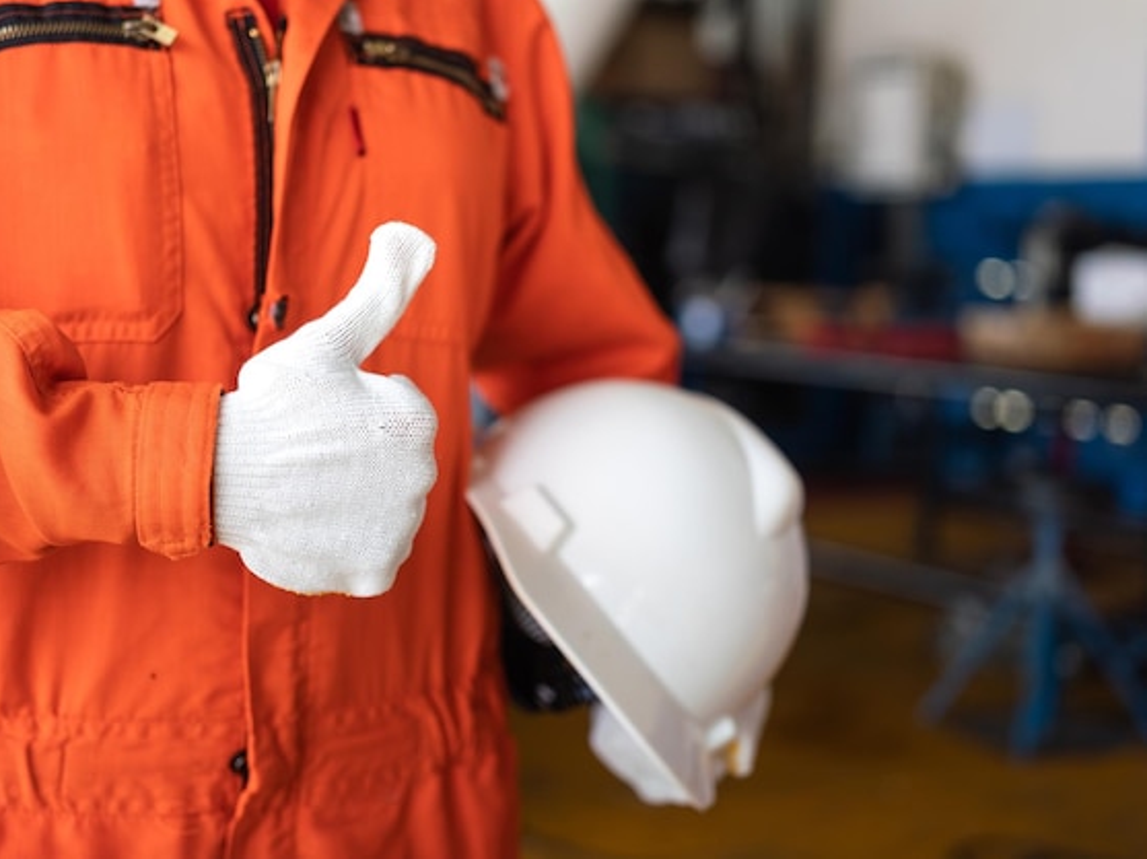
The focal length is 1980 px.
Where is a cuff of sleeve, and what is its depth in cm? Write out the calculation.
Position in the image: (176, 466)
Edges: (171, 557), (180, 384)
Size in pixels = sqrt((180 - 171)^2 + (557 - 384)^2) = 173 px
True size ≈ 6.6 cm
Depth = focal length * true size / size in pixels = 1980 * 6.6 / 173 = 75.5 cm
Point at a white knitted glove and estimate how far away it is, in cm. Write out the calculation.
Position in the image: (328, 441)
Edges: (291, 590), (390, 223)
Size in pixels = sqrt((390 - 291)^2 + (590 - 223)^2) = 380 px
True size ≈ 14.8 cm
Depth = focal length * true size / size in pixels = 1980 * 14.8 / 380 = 77.1 cm
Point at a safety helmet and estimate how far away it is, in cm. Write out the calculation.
Position in the image: (653, 569)
Edges: (583, 384), (711, 800)
Size in pixels = sqrt((711 - 583)^2 + (800 - 384)^2) = 435 px
True size ≈ 22.5 cm
Depth = focal length * true size / size in pixels = 1980 * 22.5 / 435 = 102.4 cm
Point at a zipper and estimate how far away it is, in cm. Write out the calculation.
Position in the image: (262, 136)
Edges: (250, 13), (254, 330)
Size in pixels = sqrt((254 - 250)^2 + (330 - 13)^2) = 317 px
True size ≈ 14.0 cm
Depth = focal length * true size / size in pixels = 1980 * 14.0 / 317 = 87.4 cm
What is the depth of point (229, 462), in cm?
75.9
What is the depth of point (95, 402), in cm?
76.0
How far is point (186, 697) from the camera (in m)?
0.865
